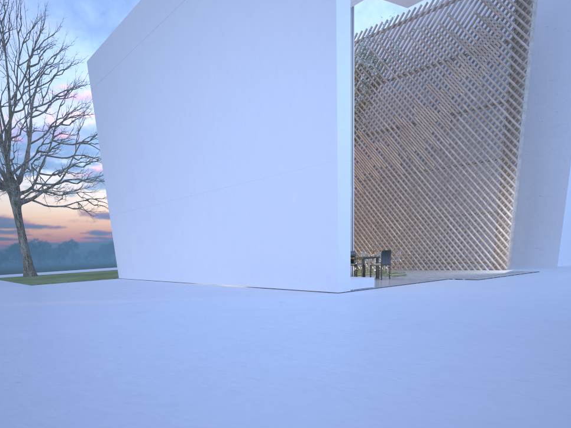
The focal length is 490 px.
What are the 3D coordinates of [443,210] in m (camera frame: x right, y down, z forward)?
(2.75, -0.04, 9.20)

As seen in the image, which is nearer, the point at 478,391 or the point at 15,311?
the point at 478,391

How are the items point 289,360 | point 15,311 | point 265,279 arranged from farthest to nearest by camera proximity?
point 265,279 > point 15,311 > point 289,360

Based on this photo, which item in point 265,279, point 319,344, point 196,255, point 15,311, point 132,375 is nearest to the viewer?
point 132,375

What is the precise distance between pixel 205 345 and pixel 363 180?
7.99 meters

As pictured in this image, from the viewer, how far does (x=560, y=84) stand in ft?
29.7

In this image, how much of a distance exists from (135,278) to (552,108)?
8.29 metres

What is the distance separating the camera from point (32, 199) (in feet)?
53.5

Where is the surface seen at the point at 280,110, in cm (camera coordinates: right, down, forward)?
(-7, -112, 664)

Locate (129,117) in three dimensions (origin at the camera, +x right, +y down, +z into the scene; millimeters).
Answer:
(-2916, -1661, 10443)

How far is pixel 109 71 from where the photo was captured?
11.0m

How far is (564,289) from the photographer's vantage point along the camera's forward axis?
502 cm

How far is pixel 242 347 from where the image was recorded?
2768 mm

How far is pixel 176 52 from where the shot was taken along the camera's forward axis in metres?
8.74

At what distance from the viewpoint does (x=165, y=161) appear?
30.4 ft

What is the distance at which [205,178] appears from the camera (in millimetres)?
8191

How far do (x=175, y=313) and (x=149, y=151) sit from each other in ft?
18.9

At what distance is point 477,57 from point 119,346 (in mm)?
7813

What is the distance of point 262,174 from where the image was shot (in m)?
6.96

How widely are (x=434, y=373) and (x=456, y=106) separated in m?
7.82

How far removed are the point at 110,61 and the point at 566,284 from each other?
907 centimetres

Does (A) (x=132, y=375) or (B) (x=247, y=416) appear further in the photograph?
(A) (x=132, y=375)

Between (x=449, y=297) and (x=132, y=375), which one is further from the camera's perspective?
(x=449, y=297)
